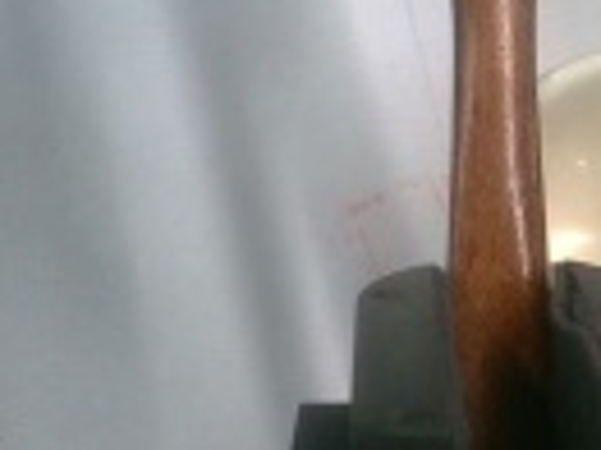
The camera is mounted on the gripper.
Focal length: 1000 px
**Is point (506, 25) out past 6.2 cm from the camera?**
Yes.

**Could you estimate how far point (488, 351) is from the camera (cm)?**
Approximately 9 cm.

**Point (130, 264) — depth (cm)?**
Approximately 22 cm.

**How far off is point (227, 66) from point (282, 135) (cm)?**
Approximately 2 cm.

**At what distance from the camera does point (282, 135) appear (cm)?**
Approximately 23 cm.

